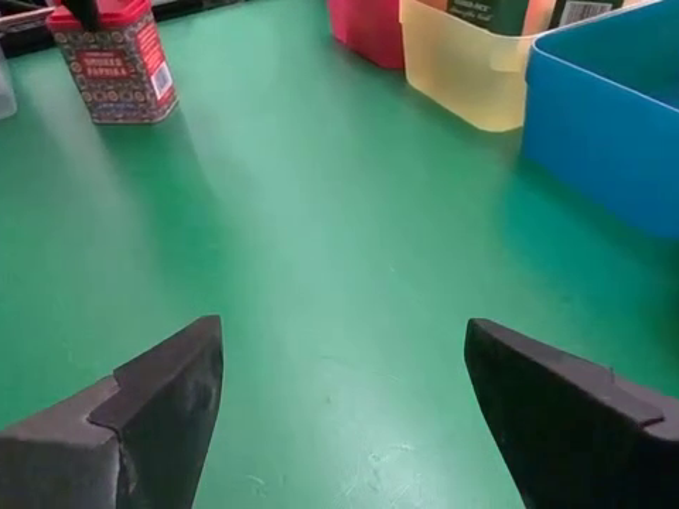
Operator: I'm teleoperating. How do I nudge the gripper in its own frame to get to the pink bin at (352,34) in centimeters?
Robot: 3.1 centimetres to the right, 10.0 centimetres up and 36.7 centimetres forward
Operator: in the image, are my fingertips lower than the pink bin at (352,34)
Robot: yes
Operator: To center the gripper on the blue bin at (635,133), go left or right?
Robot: right
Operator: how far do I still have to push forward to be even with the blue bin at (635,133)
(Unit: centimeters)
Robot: 12.4 centimetres
